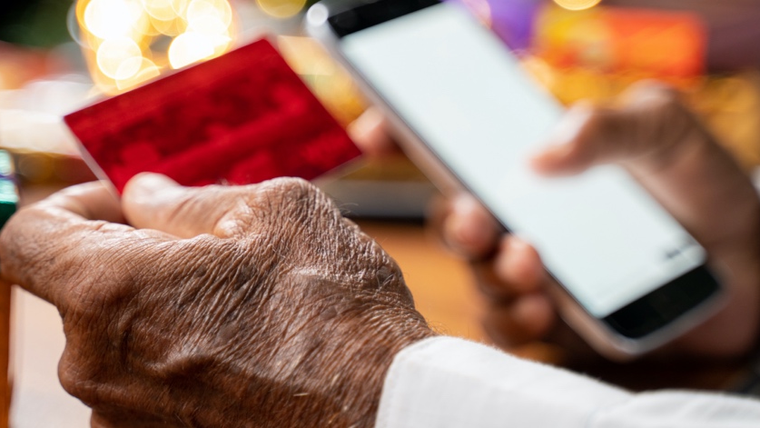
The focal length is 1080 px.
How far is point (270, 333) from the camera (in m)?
0.294
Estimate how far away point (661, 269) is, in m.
0.458
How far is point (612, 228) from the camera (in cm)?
46.9
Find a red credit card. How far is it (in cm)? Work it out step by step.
Position in the image: (216, 124)
Edges: (72, 131), (338, 123)
Size in the image = √((338 - 72)² + (131 - 123)²) = 266 px
True size ≈ 9.0 cm
Distance = focal length × true size / size in the image = 1080 × 9.0 / 266 = 36.5 cm
